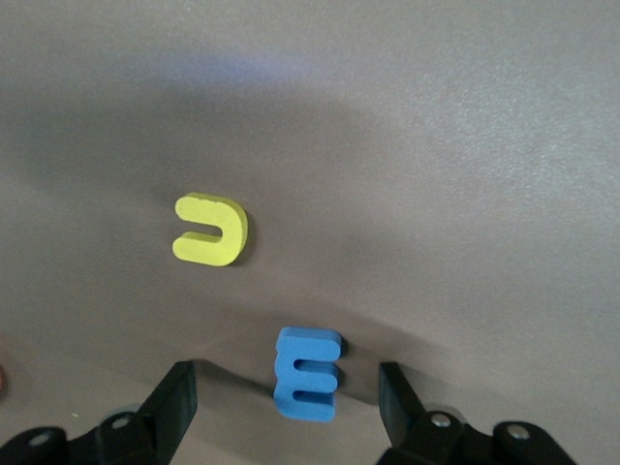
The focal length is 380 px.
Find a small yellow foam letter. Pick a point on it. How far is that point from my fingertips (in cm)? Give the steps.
Where the fingertips would meet: pixel (287, 370), depth ~ 16.4 cm
Small yellow foam letter: pixel (207, 249), depth ~ 12.6 cm
Ahead = object depth - fingertip depth = 12.6 - 16.4 = -3.8 cm
Right of the fingertips ~ -2.4 cm
Down from the fingertips ~ -5.5 cm
Straight-line distance = sqrt(ahead**2 + right**2 + down**2) = sqrt((-3.8)**2 + (-2.4)**2 + (-5.5)**2) = 7.1 cm
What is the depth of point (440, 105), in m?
0.12
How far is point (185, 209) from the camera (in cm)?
12.3
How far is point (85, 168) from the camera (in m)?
0.13
